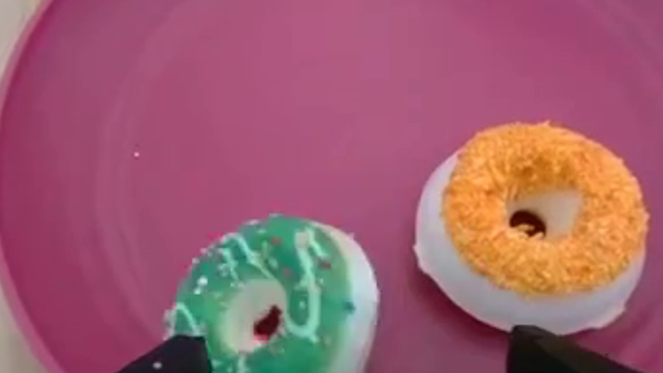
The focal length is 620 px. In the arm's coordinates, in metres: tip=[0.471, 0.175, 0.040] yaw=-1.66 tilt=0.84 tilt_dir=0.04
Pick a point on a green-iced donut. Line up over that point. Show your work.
Green-iced donut: pixel (270, 327)
Going straight down, the gripper lands at: (365, 363)
Gap right in the image ≈ -0.020 m
Gap up in the image ≈ 0.009 m
Image right, in the arm's axes = (cos(yaw), sin(yaw)) = (cos(-1.66), sin(-1.66)) = (-0.089, -0.996)
Image up, in the arm's axes = (-sin(yaw), cos(yaw)) = (0.996, -0.089)
Move = gap right × image right + gap up × image up = -0.020 × (-0.089, -0.996) + 0.009 × (0.996, -0.089) = (0.011, 0.019) m
Target = tip + move = (0.471, 0.175) + (0.011, 0.019) = (0.482, 0.194) m
Distance to move = √(0.011² + 0.019²) = 0.022 m
Lined up to begin with (within 0.02 m)? 0.022 ≥ 0.02, so no
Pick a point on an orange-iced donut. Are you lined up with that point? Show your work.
Orange-iced donut: pixel (537, 225)
Going straight down, the gripper lands at: (365, 363)
Gap right in the image ≈ 0.038 m
Gap up in the image ≈ 0.033 m
Image right, in the arm's axes = (cos(yaw), sin(yaw)) = (cos(-1.66), sin(-1.66)) = (-0.089, -0.996)
Image up, in the arm's axes = (-sin(yaw), cos(yaw)) = (0.996, -0.089)
Move = gap right × image right + gap up × image up = 0.038 × (-0.089, -0.996) + 0.033 × (0.996, -0.089) = (0.029, -0.041) m
Target = tip + move = (0.471, 0.175) + (0.029, -0.041) = (0.500, 0.134) m
Distance to move = √(0.029² + (-0.041)²) = 0.050 m
Lined up (within 0.02 m)? 0.050 ≥ 0.02, so no
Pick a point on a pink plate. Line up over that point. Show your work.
Pink plate: pixel (260, 50)
Going straight down, the gripper lands at: (365, 363)
Gap right in the image ≈ -0.028 m
Gap up in the image ≈ 0.101 m
Image right, in the arm's axes = (cos(yaw), sin(yaw)) = (cos(-1.66), sin(-1.66)) = (-0.089, -0.996)
Image up, in the arm's axes = (-sin(yaw), cos(yaw)) = (0.996, -0.089)
Move = gap right × image right + gap up × image up = -0.028 × (-0.089, -0.996) + 0.101 × (0.996, -0.089) = (0.103, 0.019) m
Target = tip + move = (0.471, 0.175) + (0.103, 0.019) = (0.574, 0.194) m
Distance to move = √(0.103² + 0.019²) = 0.105 m
Lined up to begin with (within 0.02 m)? 0.105 ≥ 0.02, so no
